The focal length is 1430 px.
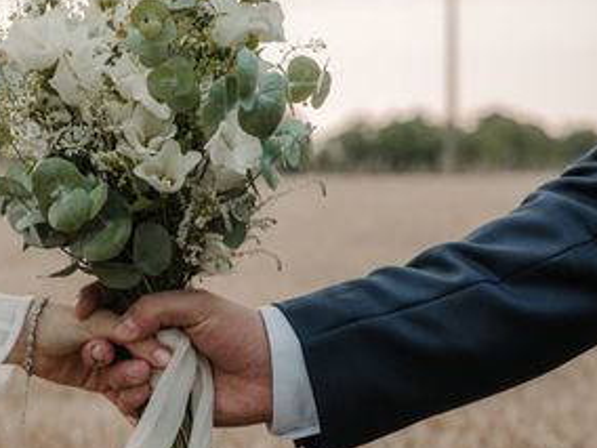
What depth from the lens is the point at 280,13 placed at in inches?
106

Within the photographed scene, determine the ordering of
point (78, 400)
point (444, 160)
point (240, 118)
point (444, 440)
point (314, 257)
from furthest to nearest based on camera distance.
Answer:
1. point (444, 160)
2. point (314, 257)
3. point (78, 400)
4. point (444, 440)
5. point (240, 118)

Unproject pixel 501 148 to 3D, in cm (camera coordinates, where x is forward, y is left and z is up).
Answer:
(5517, -764, 285)

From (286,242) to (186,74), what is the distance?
71.3 feet

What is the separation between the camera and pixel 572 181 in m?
2.93

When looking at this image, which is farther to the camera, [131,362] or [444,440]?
[444,440]

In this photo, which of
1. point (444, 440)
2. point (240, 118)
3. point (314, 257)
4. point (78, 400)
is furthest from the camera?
point (314, 257)

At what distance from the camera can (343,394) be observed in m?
2.82

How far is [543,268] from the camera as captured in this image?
287cm

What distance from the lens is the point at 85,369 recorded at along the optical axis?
300 cm

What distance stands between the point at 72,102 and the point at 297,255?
19334mm

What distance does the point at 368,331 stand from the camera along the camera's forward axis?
284 cm

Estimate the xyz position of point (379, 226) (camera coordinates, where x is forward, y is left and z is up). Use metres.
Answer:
(26.68, -1.48, -0.04)

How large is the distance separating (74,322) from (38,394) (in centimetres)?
701

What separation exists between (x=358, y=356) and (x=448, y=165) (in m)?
41.2

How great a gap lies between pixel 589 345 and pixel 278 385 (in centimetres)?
65

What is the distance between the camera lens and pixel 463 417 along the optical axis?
816cm

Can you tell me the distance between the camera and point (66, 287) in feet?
54.4

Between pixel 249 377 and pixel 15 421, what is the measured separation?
5.43 meters

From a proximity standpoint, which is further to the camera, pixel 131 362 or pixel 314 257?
pixel 314 257

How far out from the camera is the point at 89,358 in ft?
9.44

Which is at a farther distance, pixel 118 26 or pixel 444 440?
pixel 444 440

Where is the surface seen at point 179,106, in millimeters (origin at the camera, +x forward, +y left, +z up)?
(2563, 213, 211)
